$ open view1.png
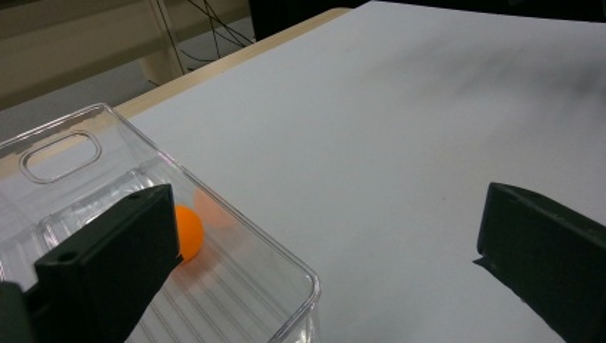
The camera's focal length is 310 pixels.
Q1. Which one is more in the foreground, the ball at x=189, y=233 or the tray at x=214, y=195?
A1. The closer one is the tray.

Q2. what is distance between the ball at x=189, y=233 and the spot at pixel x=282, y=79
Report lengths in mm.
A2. Approximately 281 millimeters.

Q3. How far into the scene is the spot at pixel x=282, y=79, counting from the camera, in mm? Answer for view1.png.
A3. Roughly 435 millimeters from the viewpoint.

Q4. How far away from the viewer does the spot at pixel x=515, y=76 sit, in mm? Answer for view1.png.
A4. The spot at pixel x=515, y=76 sits about 382 millimeters away.

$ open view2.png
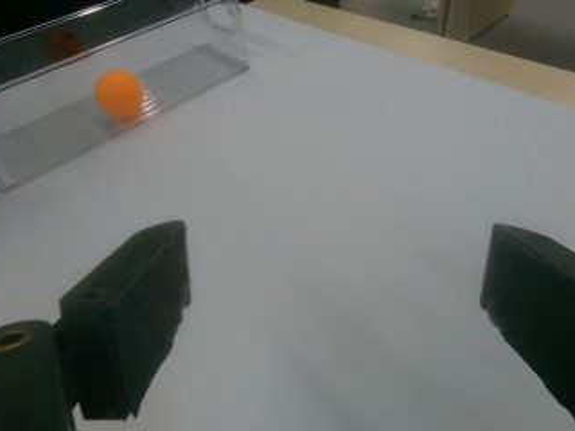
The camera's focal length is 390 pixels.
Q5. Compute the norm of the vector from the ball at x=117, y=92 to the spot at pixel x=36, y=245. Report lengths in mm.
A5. Just about 142 millimeters.

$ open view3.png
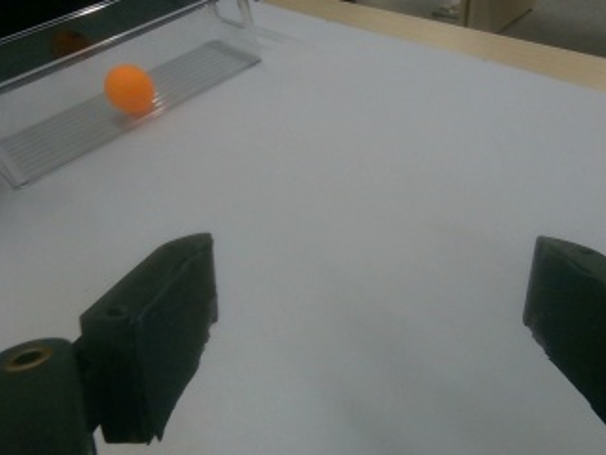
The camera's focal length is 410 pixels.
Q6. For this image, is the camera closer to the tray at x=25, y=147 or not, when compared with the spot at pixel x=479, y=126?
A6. no

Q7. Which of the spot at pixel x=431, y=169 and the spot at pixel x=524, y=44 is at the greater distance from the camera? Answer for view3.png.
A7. The spot at pixel x=524, y=44 is further.

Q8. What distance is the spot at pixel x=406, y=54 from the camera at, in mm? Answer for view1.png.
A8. Its depth is about 454 millimeters.

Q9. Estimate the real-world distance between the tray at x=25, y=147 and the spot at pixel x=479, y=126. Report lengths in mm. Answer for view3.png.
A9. About 385 millimeters.

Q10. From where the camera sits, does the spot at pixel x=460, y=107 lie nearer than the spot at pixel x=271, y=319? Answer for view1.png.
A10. no

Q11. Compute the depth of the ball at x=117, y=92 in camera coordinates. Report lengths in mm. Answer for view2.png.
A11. Close to 332 millimeters.

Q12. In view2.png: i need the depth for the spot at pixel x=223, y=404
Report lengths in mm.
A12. It's 182 millimeters away.

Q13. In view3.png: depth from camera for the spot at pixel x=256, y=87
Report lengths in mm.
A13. 393 millimeters or so.

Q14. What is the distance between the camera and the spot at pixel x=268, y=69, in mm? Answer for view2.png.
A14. 403 millimeters from the camera.

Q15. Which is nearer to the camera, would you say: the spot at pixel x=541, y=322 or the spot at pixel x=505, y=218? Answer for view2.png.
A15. the spot at pixel x=541, y=322

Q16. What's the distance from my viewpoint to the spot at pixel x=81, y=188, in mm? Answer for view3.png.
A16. Around 326 millimeters.

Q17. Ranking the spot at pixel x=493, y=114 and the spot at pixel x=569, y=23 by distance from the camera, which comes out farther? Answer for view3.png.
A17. Looks like the spot at pixel x=569, y=23.

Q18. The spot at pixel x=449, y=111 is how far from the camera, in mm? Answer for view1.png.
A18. It's 339 millimeters away.

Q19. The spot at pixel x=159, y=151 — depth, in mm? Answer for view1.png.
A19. Roughly 215 millimeters from the viewpoint.

